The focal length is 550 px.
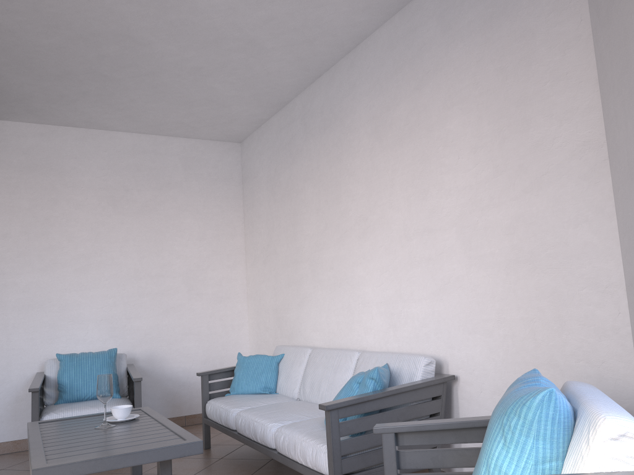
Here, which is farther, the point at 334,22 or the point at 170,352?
the point at 170,352

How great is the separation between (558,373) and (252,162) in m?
3.95

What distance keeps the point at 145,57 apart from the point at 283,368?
8.35ft

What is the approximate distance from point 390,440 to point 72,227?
4066 millimetres

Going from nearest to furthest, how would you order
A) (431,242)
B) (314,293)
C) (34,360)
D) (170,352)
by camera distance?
1. (431,242)
2. (314,293)
3. (34,360)
4. (170,352)

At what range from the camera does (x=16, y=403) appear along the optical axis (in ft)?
15.4

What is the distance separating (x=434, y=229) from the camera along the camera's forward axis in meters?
3.18

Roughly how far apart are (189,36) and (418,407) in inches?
108

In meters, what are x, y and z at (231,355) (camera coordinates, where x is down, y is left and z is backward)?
(1.22, 0.88, -5.63)

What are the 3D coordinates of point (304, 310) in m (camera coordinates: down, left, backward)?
(0.61, 0.10, -4.62)

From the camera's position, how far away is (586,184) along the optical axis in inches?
91.8

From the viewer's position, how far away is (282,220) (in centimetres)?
503

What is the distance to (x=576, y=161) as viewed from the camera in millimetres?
2376

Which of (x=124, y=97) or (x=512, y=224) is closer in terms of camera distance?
(x=512, y=224)

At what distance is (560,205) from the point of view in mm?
2443

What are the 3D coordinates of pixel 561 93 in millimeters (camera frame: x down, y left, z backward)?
(-641, -1087, -2443)

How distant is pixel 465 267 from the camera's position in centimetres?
296

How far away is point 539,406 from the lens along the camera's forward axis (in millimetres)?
1379

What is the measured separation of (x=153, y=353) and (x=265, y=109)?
2.55m

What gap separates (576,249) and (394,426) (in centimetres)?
111

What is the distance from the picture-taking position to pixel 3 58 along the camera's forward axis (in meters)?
3.81

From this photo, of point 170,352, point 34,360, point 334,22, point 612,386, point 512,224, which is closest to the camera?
point 612,386

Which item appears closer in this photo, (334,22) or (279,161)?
(334,22)
